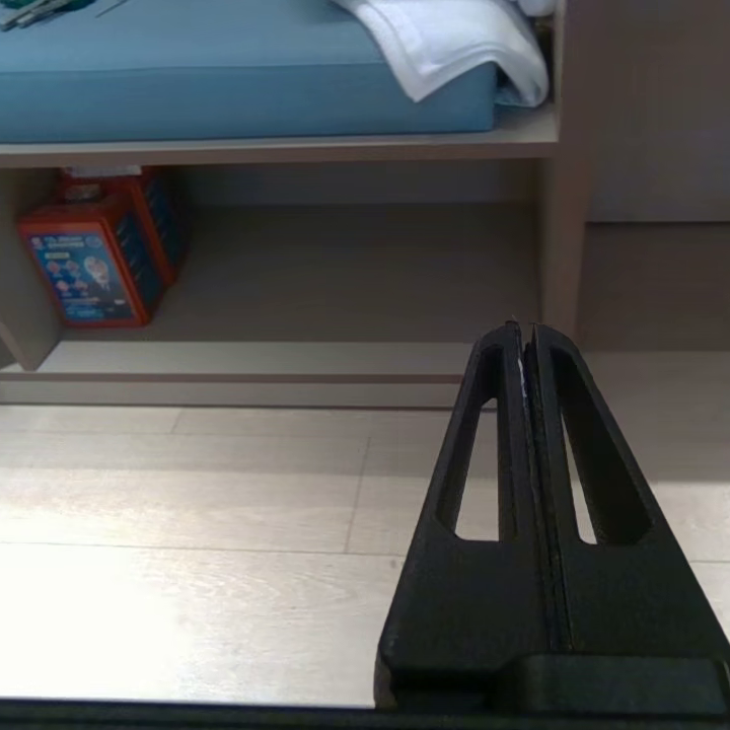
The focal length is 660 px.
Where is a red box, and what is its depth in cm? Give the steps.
Position in the image: (86, 239)
Opposite edges: (68, 202), (128, 325)
Apparent size = sqrt((128 - 68)**2 + (325 - 202)**2) = 137 px
Actual size ~ 20.4 cm
Distance from the camera = focal length * actual size / apparent size = 660 * 20.4 / 137 = 98.3 cm
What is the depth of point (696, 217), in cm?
134.2
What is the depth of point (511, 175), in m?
1.285
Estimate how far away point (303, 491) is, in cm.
92.2
